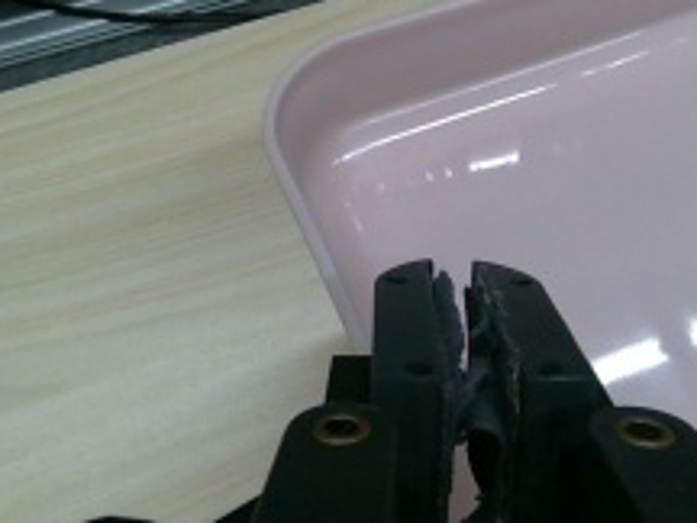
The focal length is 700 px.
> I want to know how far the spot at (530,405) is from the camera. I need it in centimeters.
8.0 cm
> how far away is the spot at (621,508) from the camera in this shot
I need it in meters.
0.063 m
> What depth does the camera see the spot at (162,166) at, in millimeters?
255 mm
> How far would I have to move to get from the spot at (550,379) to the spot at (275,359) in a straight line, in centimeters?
15.5 cm
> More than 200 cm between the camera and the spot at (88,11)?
nope
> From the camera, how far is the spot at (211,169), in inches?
10.0 in
